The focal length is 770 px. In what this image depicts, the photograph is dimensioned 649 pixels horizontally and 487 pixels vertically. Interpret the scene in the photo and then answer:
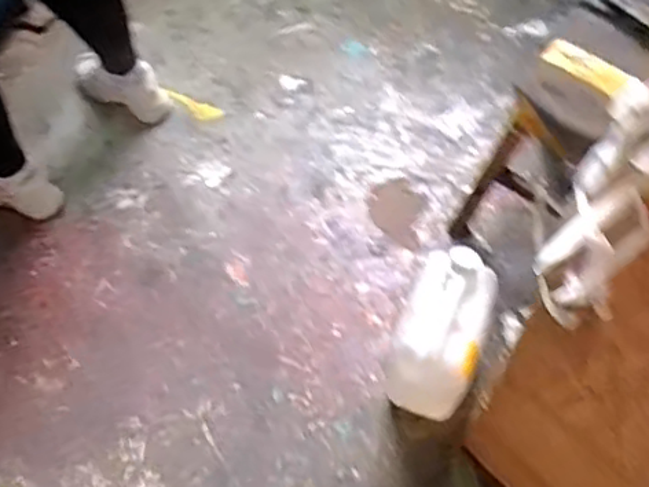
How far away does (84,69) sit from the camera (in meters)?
1.513

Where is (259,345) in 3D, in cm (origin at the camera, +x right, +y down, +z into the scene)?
(-11.2, 17.6, 132.6)

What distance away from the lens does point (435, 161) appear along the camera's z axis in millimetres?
1535

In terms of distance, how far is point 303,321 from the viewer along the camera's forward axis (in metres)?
1.335

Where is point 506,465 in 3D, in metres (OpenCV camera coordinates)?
(0.277, 0.337, 1.173)

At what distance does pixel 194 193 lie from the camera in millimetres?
1475

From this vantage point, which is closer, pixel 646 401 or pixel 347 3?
pixel 646 401

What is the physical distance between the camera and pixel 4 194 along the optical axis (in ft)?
4.530

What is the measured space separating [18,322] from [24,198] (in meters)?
0.225

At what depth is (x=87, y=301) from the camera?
53.87 inches

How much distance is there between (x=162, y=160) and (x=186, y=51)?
0.815ft

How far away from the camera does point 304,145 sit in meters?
1.504

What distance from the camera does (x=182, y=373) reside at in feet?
4.315

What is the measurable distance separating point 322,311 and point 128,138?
52.8 cm

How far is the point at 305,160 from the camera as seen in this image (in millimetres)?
1498

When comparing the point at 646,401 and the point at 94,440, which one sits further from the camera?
the point at 94,440

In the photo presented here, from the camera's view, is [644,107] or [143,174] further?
[143,174]

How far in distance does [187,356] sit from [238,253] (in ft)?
0.694

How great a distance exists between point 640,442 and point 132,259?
936mm

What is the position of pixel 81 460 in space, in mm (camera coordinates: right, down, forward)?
(-393, 351, 1246)

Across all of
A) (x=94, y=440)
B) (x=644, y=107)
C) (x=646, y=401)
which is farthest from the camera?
(x=94, y=440)

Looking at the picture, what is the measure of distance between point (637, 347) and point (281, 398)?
0.723m

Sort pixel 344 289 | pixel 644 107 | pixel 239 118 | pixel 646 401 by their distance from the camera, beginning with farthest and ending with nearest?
pixel 239 118 > pixel 344 289 > pixel 646 401 > pixel 644 107
